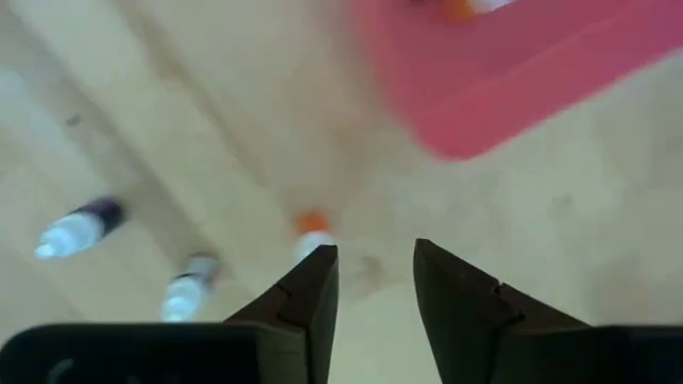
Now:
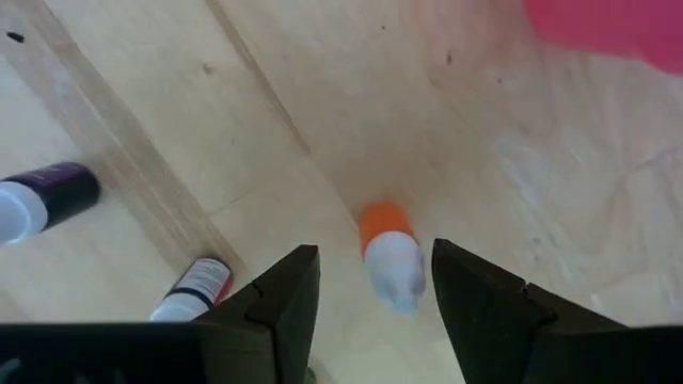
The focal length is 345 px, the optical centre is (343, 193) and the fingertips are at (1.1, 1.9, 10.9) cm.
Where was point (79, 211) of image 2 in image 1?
[114, 229]
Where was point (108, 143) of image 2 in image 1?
[131, 183]
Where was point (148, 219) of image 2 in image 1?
[158, 231]
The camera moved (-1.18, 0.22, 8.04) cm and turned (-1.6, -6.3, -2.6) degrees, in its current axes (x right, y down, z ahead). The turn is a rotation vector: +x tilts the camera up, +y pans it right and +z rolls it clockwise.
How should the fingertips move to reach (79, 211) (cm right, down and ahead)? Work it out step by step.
Same point in image 1: (114, 229)
Lens distortion: small
With the camera's turn undone = (114, 229) rotated by (1.6, 6.3, 2.6) degrees = (164, 208)
Disparity in x = 164 - 79 = 85 px
Pixels from centre = 164 - 343 = -179 px
Depth = (focal length × move right - pixels from centre × move ahead) / disparity = (345 × (-1.18) - (-179) × 8.04) / 85 = (-407.1 - (-1439.16)) / 85 = 1032.06 / 85 = 12.1 cm
Right of the camera = (x - centre x) × depth / focal length = (79 - 343) × 12.1 / 345 = -9.3 cm
Down from the camera = (y - centre y) × depth / focal length = (211 - 193) × 12.1 / 345 = 0.6 cm
From the fingertips = (right, down, depth) - fingertips = (-9.3, 0.6, 12.1) - (1.1, 1.9, 10.9) = (-10.4, -1.3, 1.2) cm
Is that point where the fingertips would close? no
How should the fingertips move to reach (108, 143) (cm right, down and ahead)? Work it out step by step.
Same point in image 1: (131, 183)
Lens distortion: small
With the camera's turn undone = (131, 183) rotated by (1.6, 6.3, 2.6) degrees = (181, 166)
Disparity in x = 181 - 108 = 73 px
Pixels from centre = 181 - 343 = -162 px
Depth = (focal length × move right - pixels from centre × move ahead) / disparity = (345 × (-1.18) - (-162) × 8.04) / 73 = (-407.1 - (-1302.48)) / 73 = 895.38 / 73 = 12.3 cm
Right of the camera = (x - centre x) × depth / focal length = (108 - 343) × 12.3 / 345 = -8.4 cm
Down from the camera = (y - centre y) × depth / focal length = (143 - 193) × 12.3 / 345 = -1.8 cm
From the fingertips = (right, down, depth) - fingertips = (-8.4, -1.8, 12.3) - (1.1, 1.9, 10.9) = (-9.5, -3.7, 1.4) cm
Is that point where the fingertips would close? no
